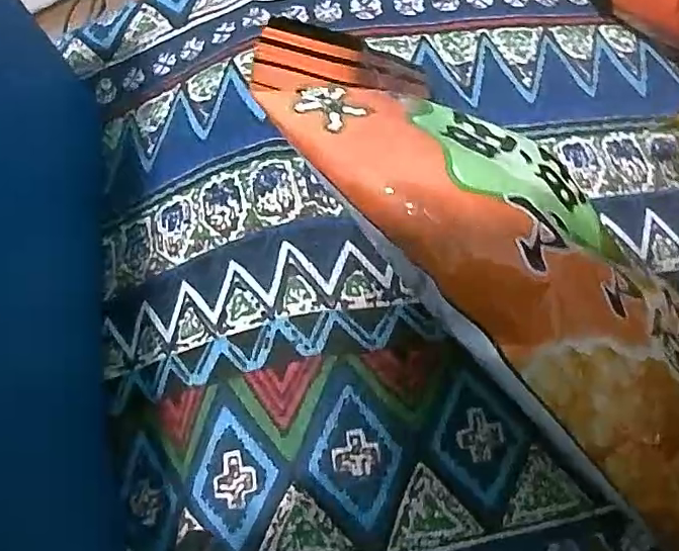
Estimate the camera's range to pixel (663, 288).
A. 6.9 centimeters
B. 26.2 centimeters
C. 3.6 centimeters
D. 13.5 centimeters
D
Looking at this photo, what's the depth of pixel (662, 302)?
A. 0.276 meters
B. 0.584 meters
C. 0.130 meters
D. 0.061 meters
C
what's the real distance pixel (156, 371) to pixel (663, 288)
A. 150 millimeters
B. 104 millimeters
A
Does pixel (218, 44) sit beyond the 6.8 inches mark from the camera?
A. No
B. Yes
B
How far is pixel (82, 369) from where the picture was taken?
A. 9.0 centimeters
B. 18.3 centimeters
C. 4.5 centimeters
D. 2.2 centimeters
B
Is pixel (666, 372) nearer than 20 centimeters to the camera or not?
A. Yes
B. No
A
